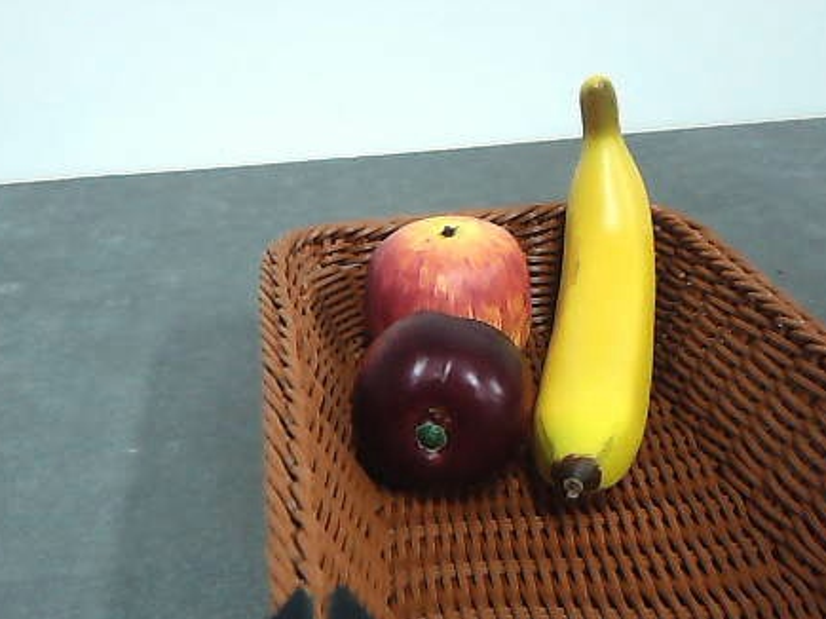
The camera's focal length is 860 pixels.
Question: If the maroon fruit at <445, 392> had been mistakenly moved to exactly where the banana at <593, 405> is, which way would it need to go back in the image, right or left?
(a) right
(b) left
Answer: b

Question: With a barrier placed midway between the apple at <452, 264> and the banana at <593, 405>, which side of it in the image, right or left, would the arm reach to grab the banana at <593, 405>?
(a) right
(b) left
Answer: a

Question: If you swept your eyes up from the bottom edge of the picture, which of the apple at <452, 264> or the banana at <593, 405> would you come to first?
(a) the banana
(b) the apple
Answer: a

